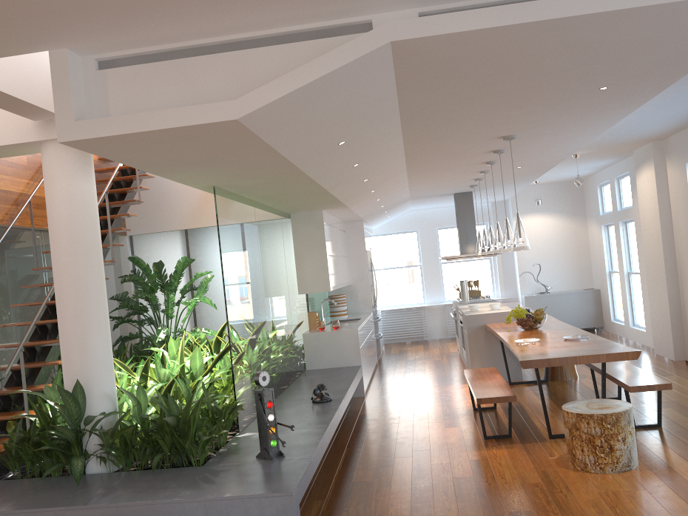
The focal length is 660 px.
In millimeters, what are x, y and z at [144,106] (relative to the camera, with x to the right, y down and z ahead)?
(-973, -742, 3214)

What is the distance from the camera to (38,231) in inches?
272

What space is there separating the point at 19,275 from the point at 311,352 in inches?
129

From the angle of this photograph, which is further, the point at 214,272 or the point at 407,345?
the point at 407,345

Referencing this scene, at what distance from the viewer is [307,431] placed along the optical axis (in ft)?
15.8

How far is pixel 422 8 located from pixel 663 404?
4.64 m

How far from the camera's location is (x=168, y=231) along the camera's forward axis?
8.68 metres

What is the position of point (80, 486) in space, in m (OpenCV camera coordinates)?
(-1.62, 1.40, 4.02)

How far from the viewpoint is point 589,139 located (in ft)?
20.5

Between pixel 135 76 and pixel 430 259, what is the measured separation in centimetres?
997

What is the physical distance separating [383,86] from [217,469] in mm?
2515

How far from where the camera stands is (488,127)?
5.17 m

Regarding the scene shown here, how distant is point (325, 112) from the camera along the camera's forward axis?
3.58m

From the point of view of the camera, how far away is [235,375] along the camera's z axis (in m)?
5.03

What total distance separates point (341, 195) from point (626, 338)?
237 inches

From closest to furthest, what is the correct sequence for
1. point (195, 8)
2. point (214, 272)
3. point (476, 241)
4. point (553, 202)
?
point (195, 8), point (214, 272), point (476, 241), point (553, 202)

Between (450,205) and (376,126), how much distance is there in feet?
26.9

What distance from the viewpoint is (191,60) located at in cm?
319

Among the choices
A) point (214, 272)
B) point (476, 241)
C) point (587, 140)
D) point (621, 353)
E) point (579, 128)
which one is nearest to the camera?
point (621, 353)

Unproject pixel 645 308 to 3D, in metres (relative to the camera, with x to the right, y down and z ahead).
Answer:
(4.26, 0.72, 9.25)

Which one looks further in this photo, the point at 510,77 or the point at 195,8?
the point at 510,77

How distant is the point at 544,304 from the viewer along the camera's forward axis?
11590mm

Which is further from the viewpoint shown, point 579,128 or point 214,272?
point 214,272
